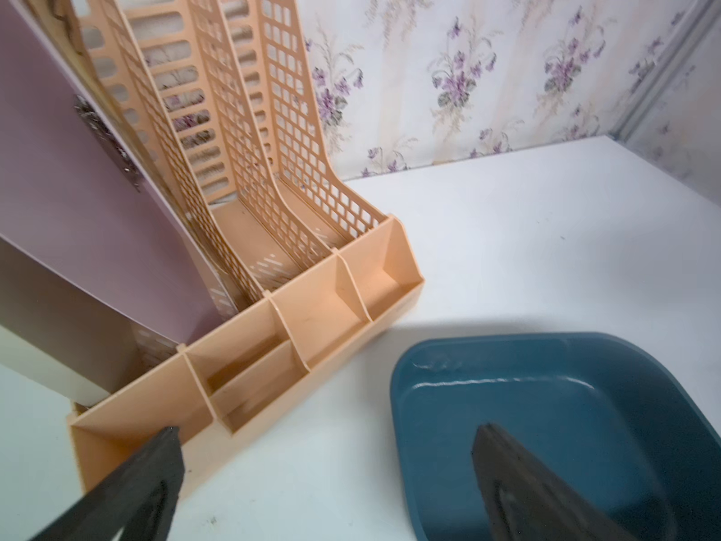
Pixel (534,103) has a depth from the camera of 61 cm.
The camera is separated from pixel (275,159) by 48 cm.
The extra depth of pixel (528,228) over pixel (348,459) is 21 cm.
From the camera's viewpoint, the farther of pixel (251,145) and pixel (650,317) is pixel (650,317).
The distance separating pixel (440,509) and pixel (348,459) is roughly 8 cm.
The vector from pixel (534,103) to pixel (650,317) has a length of 41 cm.
